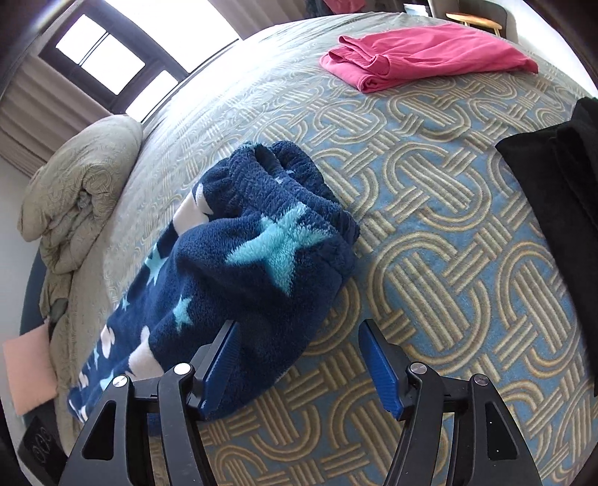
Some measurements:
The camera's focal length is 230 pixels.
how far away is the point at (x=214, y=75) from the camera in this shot 635mm
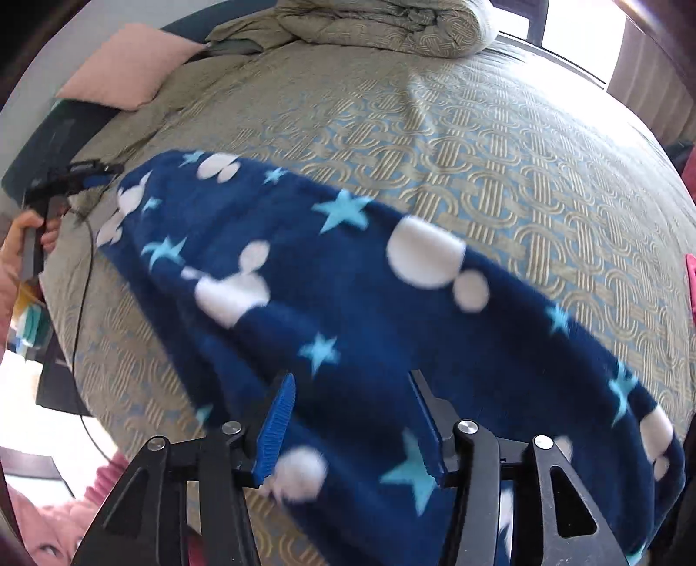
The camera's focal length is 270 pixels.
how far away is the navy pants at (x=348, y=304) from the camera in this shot 183mm
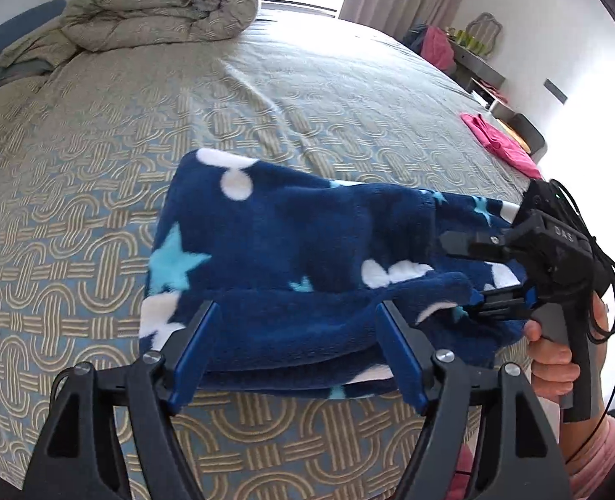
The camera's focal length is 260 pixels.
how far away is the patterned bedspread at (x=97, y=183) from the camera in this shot 239mm
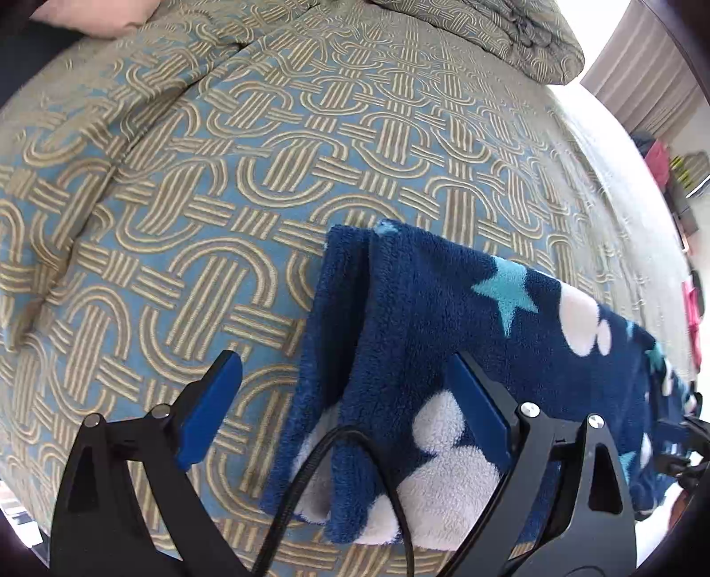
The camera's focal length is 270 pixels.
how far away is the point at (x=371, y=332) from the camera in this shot 118mm
